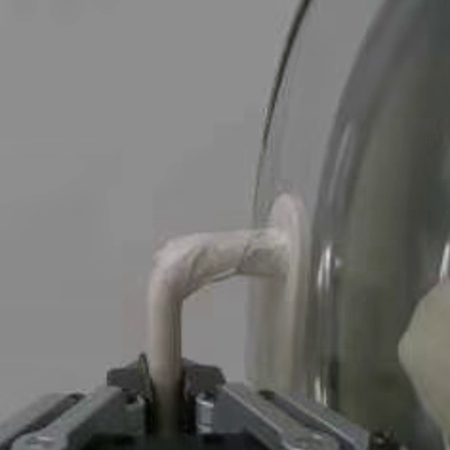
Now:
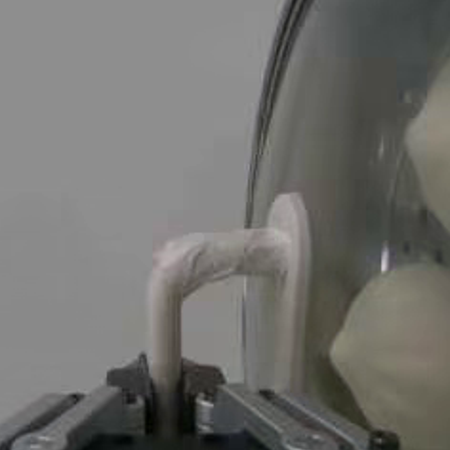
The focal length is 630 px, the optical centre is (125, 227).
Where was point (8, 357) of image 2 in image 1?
[56, 347]
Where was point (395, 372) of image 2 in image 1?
out of view
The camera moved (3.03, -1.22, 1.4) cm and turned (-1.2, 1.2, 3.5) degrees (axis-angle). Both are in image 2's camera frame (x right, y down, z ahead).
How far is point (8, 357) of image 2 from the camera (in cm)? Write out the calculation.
Same point in image 1: (56, 347)
Lens distortion: small
With the camera's turn undone = (56, 347) rotated by (1.2, -1.2, -3.5) degrees = (50, 338)
Disparity in x = 50 - 8 = 42 px
Pixels from centre = 50 - 125 = -75 px
Depth = (focal length * move right - pixels from centre * move ahead) / disparity = (630 * 3.03 - (-75) * 1.4) / 42 = (1908.9 - (-105)) / 42 = 2013.9 / 42 = 48.0 cm
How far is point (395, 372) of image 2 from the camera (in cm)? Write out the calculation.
Same point in image 1: out of view, so can't triangulate
Depth by eye ~ 23.0 cm
